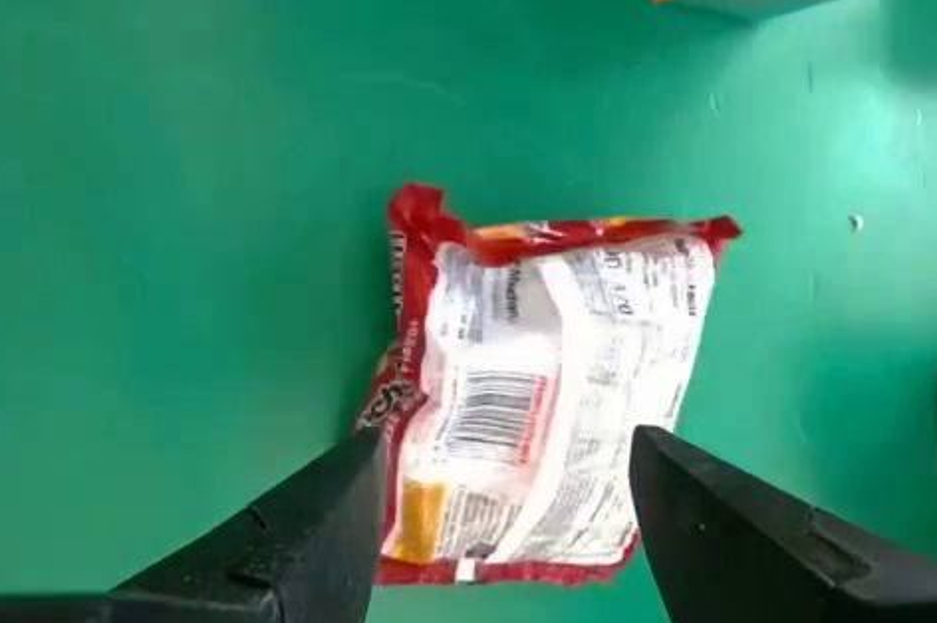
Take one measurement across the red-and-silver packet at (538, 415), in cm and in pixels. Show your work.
Physical size ≈ 13.5 cm
Edges: (521, 580), (559, 221)
Size in the image = √((559 − 521)² + (580 − 221)²) = 361 px
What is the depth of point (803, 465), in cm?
28.3
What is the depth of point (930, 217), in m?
0.28
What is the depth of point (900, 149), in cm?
27.4
